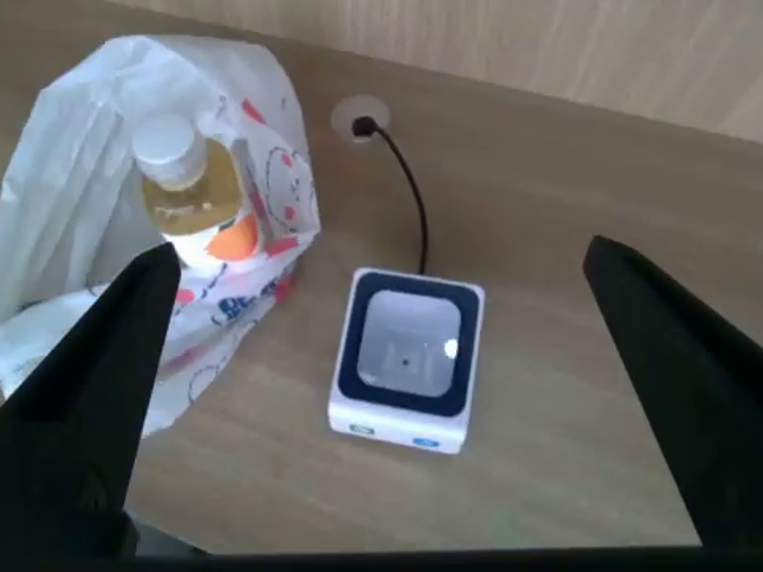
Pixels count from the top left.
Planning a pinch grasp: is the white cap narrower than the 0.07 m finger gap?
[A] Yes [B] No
A
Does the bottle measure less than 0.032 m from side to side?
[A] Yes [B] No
B
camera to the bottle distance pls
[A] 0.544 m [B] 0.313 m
B
